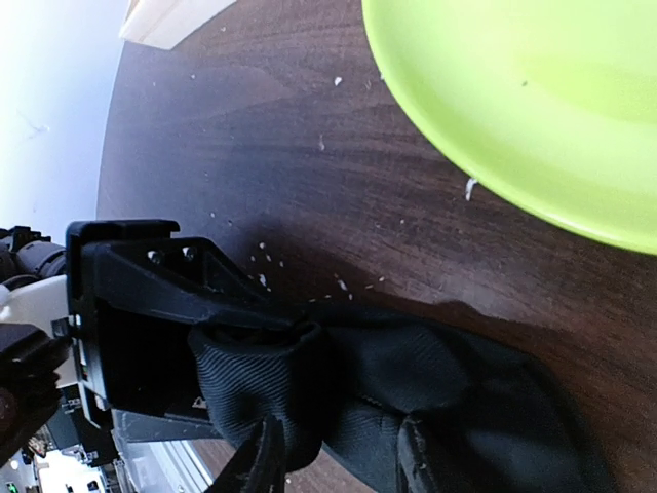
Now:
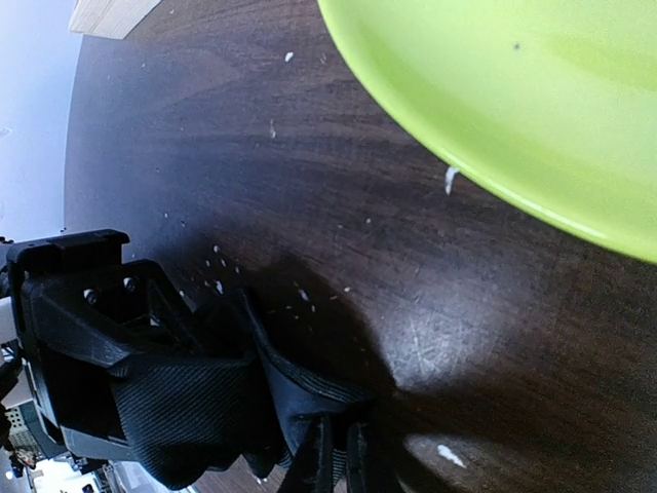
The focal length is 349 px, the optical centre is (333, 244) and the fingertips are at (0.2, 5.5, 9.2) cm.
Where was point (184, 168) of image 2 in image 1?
[233, 173]
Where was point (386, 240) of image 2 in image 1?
[416, 238]
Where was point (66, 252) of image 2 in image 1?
[126, 228]
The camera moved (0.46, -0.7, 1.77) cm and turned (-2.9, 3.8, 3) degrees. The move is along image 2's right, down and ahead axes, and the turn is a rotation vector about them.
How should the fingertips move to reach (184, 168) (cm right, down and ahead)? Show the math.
In image 1: (233, 173)
Lens distortion: too large to triangulate
Depth by eye ≈ 15.1 cm
Right of the camera ≈ -7.0 cm
Down from the camera ≈ -3.5 cm
From the fingertips = (right, down, depth) - fingertips = (-7.0, -3.5, 15.1) - (0.2, 5.5, 9.2) = (-7.2, -9.0, 5.9) cm
Between the fingers? no
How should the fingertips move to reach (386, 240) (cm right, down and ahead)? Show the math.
In image 1: (416, 238)
Lens distortion: small
Without the rotation = (416, 238) rotated by (2.9, -3.8, -3) degrees = (391, 217)
Disparity in y = 217 - 240 = -23 px
Pixels from centre = 217 - 244 = -27 px
Depth = (focal length * move down - pixels from centre * move ahead) / disparity = (349 * (-0.7) - (-27) * 1.77) / (-23) = (-244.3 - (-47.79)) / (-23) = -196.51 / (-23) = 8.5 cm
Right of the camera = (x - centre x) * depth / focal length = (386 - 333) * 8.5 / 349 = 1.3 cm
Down from the camera = (y - centre y) * depth / focal length = (240 - 244) * 8.5 / 349 = -0.1 cm
From the fingertips = (right, down, depth) - fingertips = (1.3, -0.1, 8.5) - (0.2, 5.5, 9.2) = (1.1, -5.6, -0.7) cm
Between the fingers? no
